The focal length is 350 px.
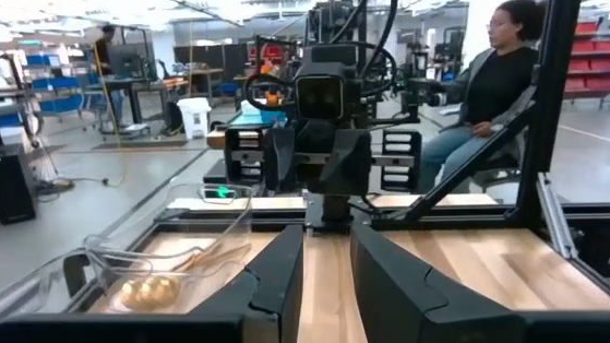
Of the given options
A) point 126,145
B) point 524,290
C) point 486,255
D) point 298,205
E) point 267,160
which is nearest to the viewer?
point 267,160

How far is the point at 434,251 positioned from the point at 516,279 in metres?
0.13

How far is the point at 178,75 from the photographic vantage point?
16.786ft

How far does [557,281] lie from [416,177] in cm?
38.0

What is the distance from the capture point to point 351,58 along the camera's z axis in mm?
374

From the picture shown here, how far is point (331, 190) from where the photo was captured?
293mm

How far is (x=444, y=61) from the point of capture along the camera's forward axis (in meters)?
4.71

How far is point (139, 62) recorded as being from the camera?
16.185 feet

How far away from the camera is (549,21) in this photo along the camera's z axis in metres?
0.59

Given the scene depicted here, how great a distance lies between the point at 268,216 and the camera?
0.75m

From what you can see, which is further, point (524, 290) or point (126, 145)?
point (126, 145)

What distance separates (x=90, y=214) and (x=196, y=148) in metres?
1.99

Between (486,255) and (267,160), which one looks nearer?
(267,160)

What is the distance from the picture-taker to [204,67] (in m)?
5.10

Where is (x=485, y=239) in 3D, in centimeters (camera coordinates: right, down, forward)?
(33.1, 12.6, 65.2)

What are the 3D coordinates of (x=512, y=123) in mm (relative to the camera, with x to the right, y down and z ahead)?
(370, -85, 637)

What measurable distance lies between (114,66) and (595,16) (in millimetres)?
6700

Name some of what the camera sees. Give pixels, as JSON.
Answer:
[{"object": "person", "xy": [497, 73]}]
